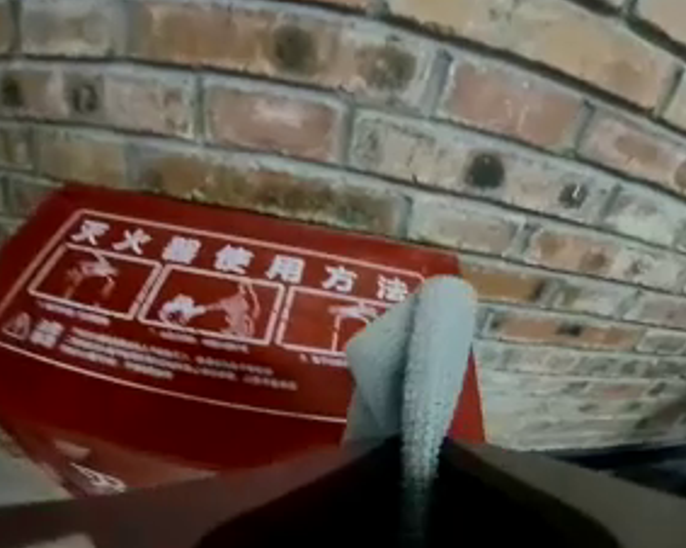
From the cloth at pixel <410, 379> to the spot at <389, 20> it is 23.6 centimetres.
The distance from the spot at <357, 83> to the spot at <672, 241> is 36.1 centimetres.
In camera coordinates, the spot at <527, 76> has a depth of 22.7 centimetres.
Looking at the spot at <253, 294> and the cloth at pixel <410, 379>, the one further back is the spot at <253, 294>.
